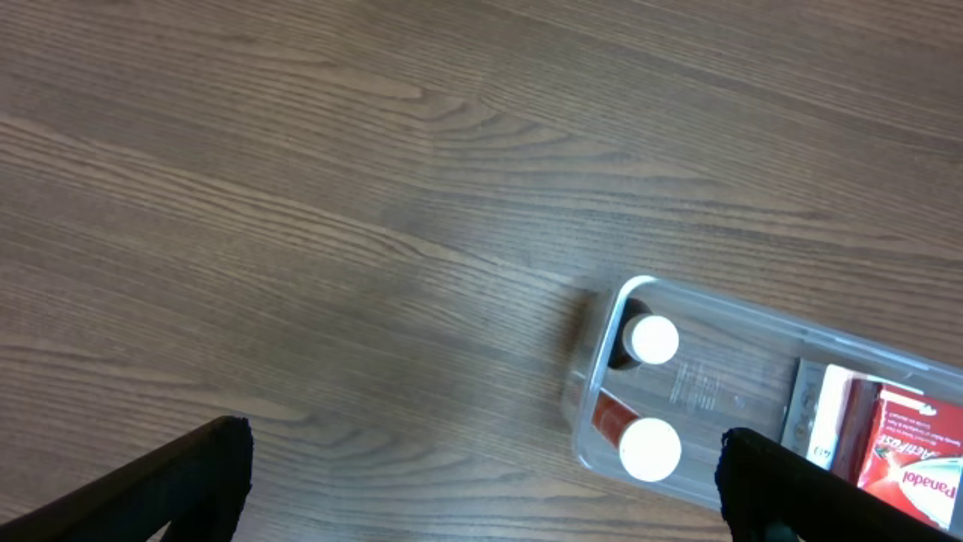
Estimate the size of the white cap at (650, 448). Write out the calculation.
Physical size ~ 3.4 cm
Edge pixels: (650, 417), (650, 481)
Apparent size = 481 - 417 = 64 px
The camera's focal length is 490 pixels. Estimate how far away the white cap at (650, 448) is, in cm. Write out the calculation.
Distance from the camera = focal length * physical size / apparent size = 490 * 3.4 / 64 = 26.0 cm
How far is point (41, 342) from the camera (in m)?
0.382
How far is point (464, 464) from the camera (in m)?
0.397
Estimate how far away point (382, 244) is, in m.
0.402
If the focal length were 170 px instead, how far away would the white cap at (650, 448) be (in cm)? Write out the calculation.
Distance from the camera = focal length * physical size / apparent size = 170 * 3.4 / 64 = 9.0 cm
